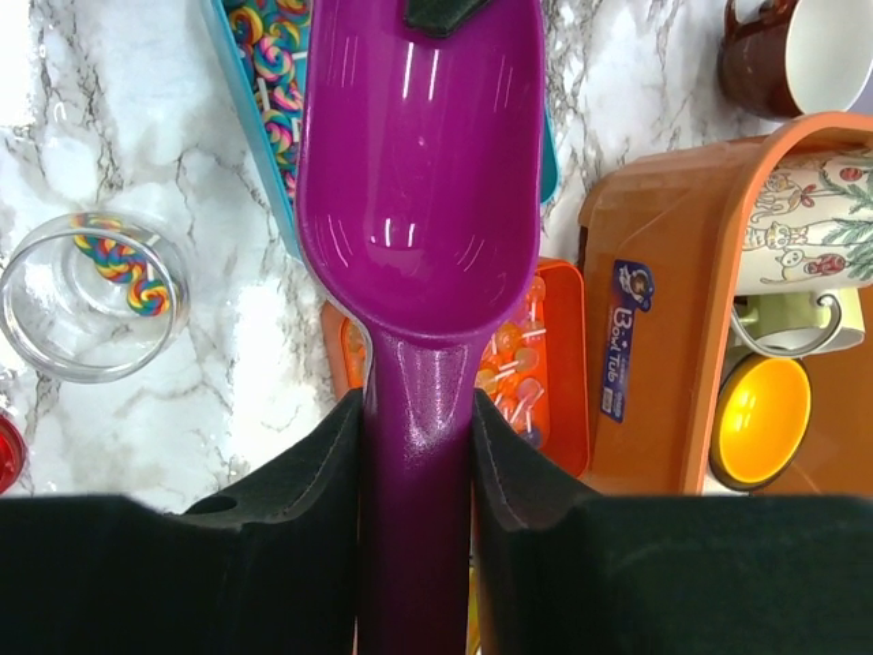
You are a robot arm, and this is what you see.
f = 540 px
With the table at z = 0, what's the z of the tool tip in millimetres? 242mm
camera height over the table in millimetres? 372mm
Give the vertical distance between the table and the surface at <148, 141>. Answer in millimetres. 0mm
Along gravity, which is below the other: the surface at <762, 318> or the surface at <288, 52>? The surface at <288, 52>
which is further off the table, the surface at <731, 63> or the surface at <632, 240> The surface at <632, 240>
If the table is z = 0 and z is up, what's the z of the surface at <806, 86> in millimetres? 70mm
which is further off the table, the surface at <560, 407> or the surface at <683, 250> The surface at <683, 250>
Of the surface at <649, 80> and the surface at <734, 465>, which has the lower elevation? The surface at <649, 80>
